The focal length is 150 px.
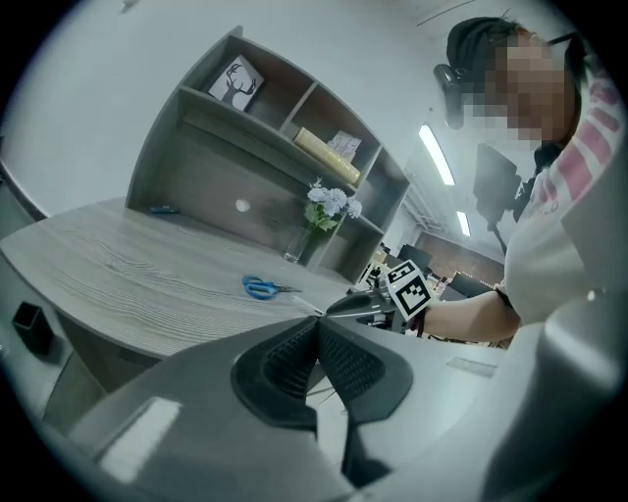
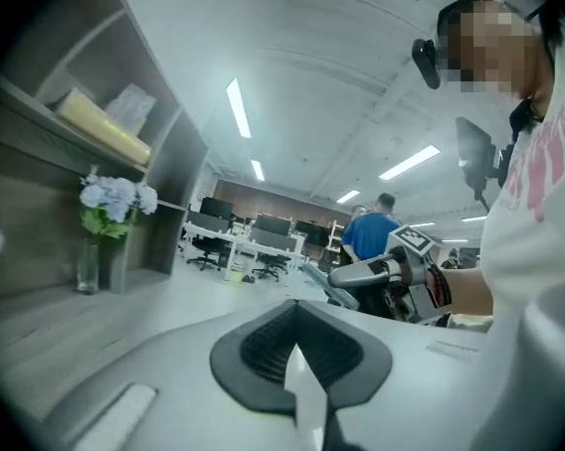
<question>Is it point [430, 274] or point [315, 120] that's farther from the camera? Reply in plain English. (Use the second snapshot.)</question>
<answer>I think point [315, 120].</answer>
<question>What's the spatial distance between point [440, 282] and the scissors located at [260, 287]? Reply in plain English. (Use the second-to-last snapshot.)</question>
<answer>About 2.659 m apart.</answer>
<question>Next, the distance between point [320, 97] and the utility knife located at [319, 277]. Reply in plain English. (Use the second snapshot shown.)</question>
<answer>Estimated: 2.380 m.</answer>
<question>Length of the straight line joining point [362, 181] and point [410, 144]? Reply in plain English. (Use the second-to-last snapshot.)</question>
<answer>They're about 0.565 m apart.</answer>
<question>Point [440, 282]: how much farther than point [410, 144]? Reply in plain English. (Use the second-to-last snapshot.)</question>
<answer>1.213 m farther.</answer>
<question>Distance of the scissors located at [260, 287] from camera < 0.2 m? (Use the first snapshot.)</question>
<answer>no</answer>
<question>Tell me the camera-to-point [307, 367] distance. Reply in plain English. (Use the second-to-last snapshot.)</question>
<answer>It's roughly 0.088 m from the lens.</answer>
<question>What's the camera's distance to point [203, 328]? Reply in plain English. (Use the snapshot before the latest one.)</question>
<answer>Looks like 0.143 m.</answer>
